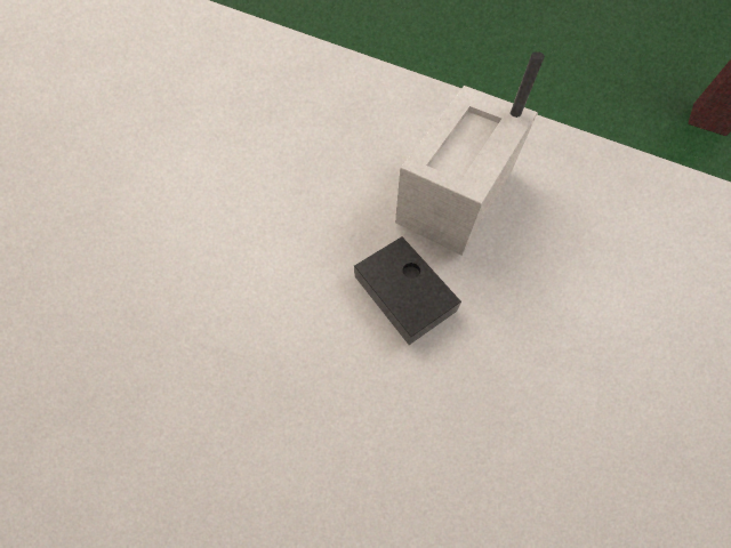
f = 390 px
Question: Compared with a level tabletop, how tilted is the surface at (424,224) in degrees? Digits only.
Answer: 90

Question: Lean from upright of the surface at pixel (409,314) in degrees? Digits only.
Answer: 90

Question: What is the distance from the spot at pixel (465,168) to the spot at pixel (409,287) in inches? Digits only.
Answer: 4.0

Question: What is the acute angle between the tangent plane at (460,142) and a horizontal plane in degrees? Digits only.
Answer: 0

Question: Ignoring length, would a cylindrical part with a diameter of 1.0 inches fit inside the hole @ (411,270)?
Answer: nope

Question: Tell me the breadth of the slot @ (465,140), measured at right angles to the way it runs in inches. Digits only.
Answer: 1.1

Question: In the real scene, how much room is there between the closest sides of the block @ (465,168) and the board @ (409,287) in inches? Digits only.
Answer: 0.8

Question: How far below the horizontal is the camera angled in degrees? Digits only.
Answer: 61

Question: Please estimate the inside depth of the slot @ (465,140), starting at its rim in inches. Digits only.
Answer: 0.2

